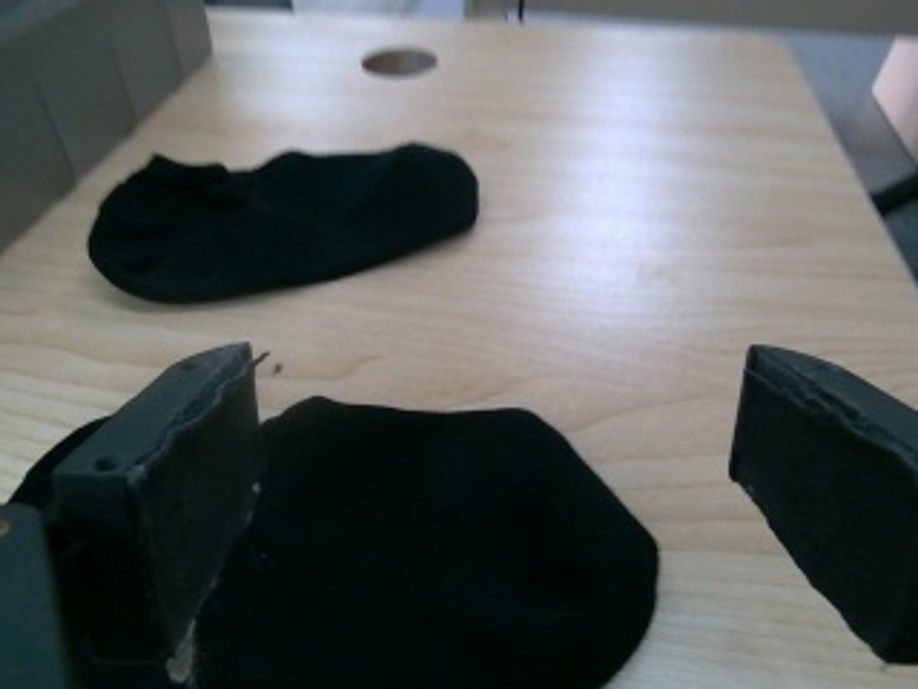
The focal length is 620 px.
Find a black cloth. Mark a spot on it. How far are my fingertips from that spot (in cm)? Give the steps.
Where the fingertips would meet: at (495, 392), depth ≈ 11.2 cm
Black cloth: at (207, 233), depth ≈ 25.5 cm
Ahead = object depth - fingertip depth = 25.5 - 11.2 = 14.3 cm
Right of the fingertips ≈ -10.6 cm
Down from the fingertips ≈ -5.4 cm
Total distance = √(ahead² + right² + down²) = √(14.3² + (-10.6)² + (-5.4)²) = 18.6 cm
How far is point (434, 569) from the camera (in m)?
0.16
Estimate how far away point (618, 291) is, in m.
0.24
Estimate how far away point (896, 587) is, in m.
0.07
